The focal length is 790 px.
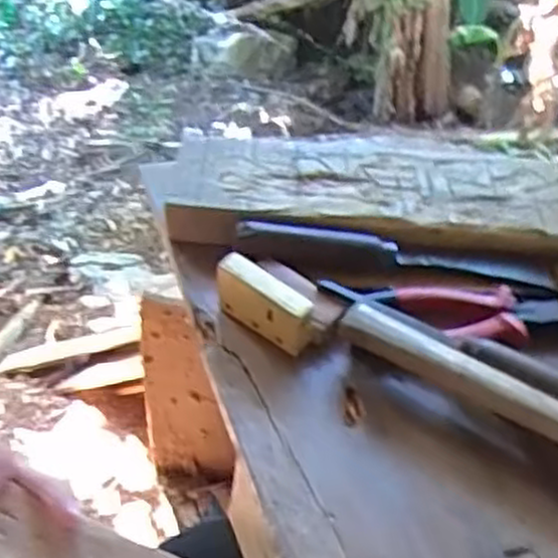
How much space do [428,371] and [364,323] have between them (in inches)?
2.22

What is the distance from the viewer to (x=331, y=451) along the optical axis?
0.533m

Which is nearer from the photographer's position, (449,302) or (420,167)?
(449,302)

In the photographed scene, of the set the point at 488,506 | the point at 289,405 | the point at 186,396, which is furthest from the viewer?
the point at 186,396

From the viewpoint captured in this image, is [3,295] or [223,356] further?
[3,295]

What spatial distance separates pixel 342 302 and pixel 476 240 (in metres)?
0.139

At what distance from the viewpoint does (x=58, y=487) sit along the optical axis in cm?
40.1

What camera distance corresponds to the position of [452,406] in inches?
21.95

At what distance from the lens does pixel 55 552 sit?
0.386 m

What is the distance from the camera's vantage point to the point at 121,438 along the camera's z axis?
160.2cm

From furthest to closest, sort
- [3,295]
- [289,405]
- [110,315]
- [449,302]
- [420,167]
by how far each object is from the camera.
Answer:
[3,295], [110,315], [420,167], [449,302], [289,405]

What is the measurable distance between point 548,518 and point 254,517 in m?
0.195

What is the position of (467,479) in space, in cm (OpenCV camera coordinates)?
(12.5, 13.3, 52.1)

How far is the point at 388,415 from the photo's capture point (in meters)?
0.557

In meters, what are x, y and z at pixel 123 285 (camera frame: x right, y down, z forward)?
(-0.564, 0.022, 2.855)

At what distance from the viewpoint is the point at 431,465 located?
52.8 cm

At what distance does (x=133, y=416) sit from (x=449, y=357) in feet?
3.845

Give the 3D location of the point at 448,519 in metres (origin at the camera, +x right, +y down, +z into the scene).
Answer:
(0.107, 0.152, 0.496)

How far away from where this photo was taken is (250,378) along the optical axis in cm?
57.3

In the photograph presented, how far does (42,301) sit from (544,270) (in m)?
2.321

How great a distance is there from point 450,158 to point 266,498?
0.375 metres

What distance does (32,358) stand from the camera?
81.59 inches

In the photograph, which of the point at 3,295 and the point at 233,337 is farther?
the point at 3,295
